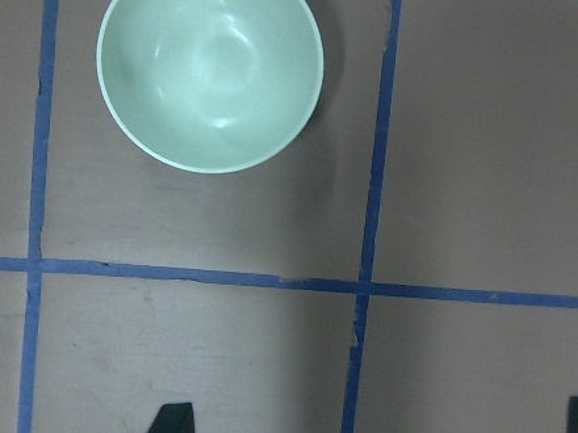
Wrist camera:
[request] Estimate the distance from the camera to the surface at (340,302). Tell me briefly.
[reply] Around 481mm.
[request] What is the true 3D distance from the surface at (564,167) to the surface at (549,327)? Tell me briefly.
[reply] Roughly 128mm.
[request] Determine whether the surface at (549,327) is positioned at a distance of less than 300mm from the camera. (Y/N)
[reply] N
